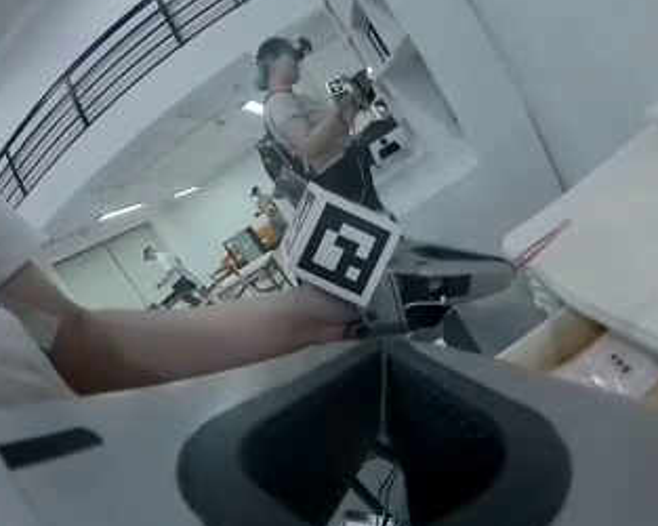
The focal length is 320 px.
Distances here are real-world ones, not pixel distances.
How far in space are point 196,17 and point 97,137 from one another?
1718 mm

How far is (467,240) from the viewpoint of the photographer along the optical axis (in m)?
1.075

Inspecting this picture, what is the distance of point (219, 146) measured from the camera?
13.532 feet

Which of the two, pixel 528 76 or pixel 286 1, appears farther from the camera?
pixel 286 1

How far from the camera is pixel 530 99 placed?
2.661 feet

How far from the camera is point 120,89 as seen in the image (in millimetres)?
2948

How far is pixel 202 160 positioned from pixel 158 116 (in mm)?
1255

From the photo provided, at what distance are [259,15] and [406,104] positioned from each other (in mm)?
2171

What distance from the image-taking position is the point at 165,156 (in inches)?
164.94

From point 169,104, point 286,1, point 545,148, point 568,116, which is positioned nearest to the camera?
point 568,116

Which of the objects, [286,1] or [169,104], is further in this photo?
[169,104]

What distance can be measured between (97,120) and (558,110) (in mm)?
4158

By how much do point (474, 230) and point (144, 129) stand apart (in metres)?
3.428

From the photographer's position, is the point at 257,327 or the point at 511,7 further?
the point at 511,7

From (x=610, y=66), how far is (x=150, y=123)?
12.264 feet

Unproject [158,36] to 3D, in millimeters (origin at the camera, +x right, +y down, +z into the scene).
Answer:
(-1944, -2265, 2706)

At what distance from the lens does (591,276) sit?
313 millimetres

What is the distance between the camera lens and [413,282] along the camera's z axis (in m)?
0.238

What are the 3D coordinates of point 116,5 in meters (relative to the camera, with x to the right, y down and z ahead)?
(-2.593, -2.690, 2.589)

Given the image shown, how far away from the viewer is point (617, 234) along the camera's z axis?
322 mm

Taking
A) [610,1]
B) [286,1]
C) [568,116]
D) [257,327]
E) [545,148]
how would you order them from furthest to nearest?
[286,1] > [545,148] > [568,116] > [610,1] > [257,327]

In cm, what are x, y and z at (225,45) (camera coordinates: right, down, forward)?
(-110.6, -206.2, 263.0)

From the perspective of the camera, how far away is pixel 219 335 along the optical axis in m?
0.286
